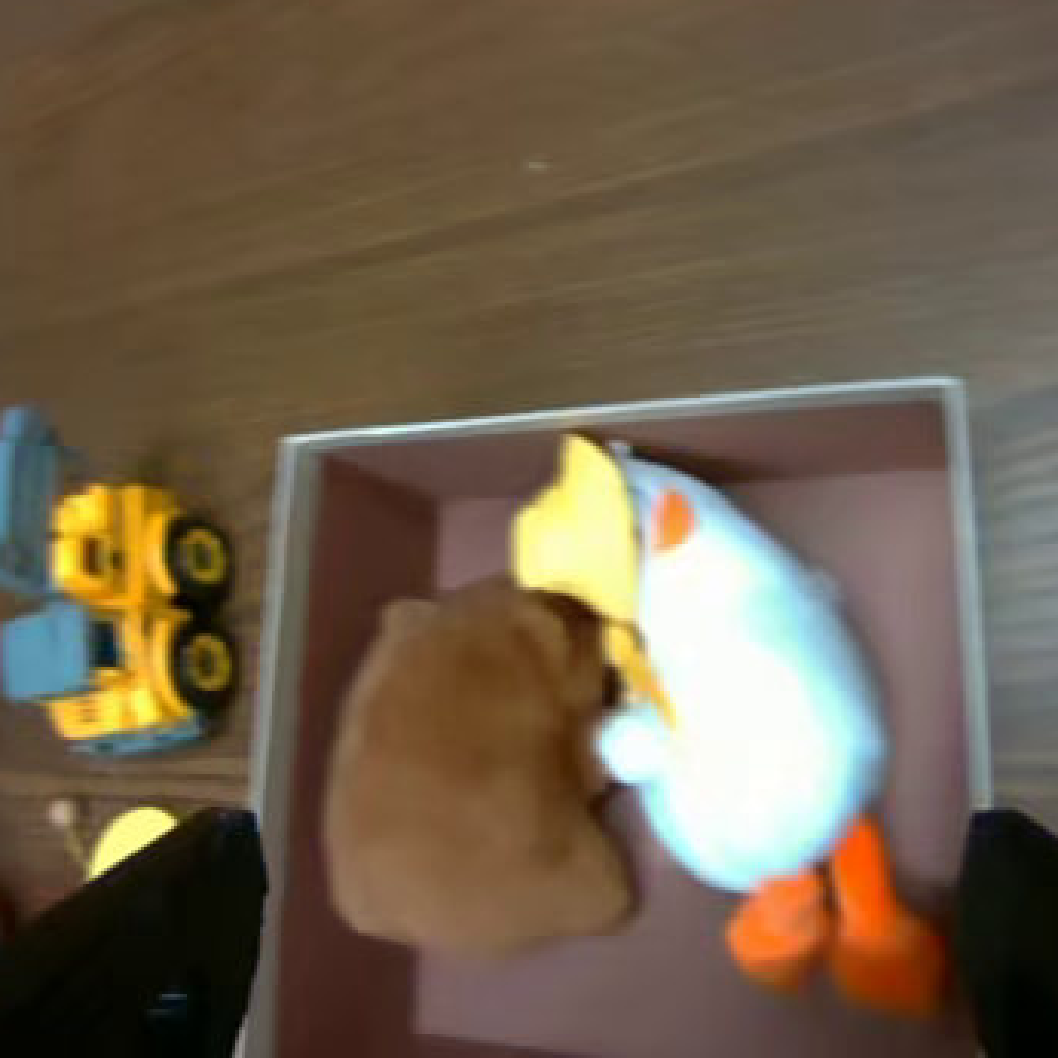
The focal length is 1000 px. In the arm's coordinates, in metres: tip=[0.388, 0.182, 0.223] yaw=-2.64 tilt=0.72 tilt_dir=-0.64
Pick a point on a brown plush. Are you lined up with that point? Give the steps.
Brown plush: pixel (475, 860)
Spot straight below the gripper: (825, 776)
Error right in the picture: about -0.096 m
Error up in the picture: about -0.025 m
Picture right, in the arm's axes = (cos(yaw), sin(yaw)) = (cos(-2.64), sin(-2.64)) = (-0.877, -0.481)
Picture up, in the arm's axes = (-sin(yaw), cos(yaw)) = (0.481, -0.877)
Move = error right * picture right + error up * picture up = -0.096 * (-0.877, -0.481) + (-0.025) * (0.481, -0.877) = (0.072, 0.068) m
New position = tip + move = (0.388, 0.182) + (0.072, 0.068) = (0.460, 0.250) m
Distance to move = sqrt(0.072^2 + 0.068^2) = 0.099 m
Lined up (within 0.02 m)? 0.099 >= 0.02, so no
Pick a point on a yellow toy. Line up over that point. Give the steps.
Yellow toy: pixel (117, 655)
Spot straight below the gripper: (825, 776)
Error right in the picture: about -0.258 m
Error up in the picture: about 0.034 m
Picture right, in the arm's axes = (cos(yaw), sin(yaw)) = (cos(-2.64), sin(-2.64)) = (-0.877, -0.481)
Picture up, in the arm's axes = (-sin(yaw), cos(yaw)) = (0.481, -0.877)
Move = error right * picture right + error up * picture up = -0.258 * (-0.877, -0.481) + 0.034 * (0.481, -0.877) = (0.243, 0.094) m
New position = tip + move = (0.388, 0.182) + (0.243, 0.094) = (0.631, 0.276) m
Distance to move = sqrt(0.243^2 + 0.094^2) = 0.261 m
Lined up already (within 0.02 m)? 0.261 >= 0.02, so no
